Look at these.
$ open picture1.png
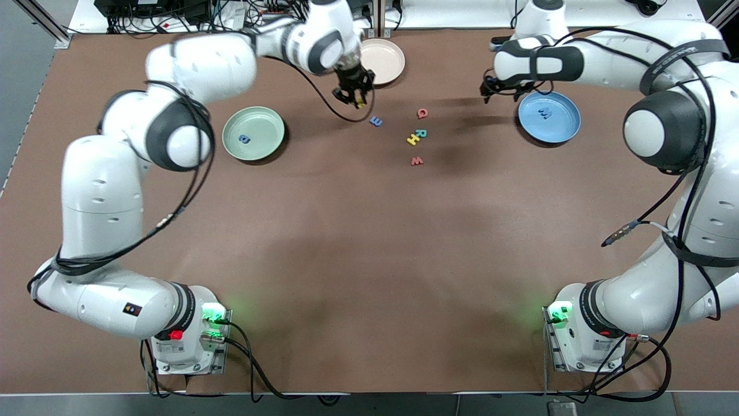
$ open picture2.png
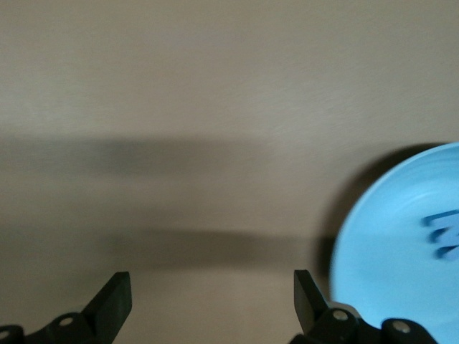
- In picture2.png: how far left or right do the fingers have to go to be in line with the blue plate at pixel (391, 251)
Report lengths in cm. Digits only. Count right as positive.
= 14.2
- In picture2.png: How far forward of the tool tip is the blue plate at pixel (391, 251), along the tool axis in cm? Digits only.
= 5.7
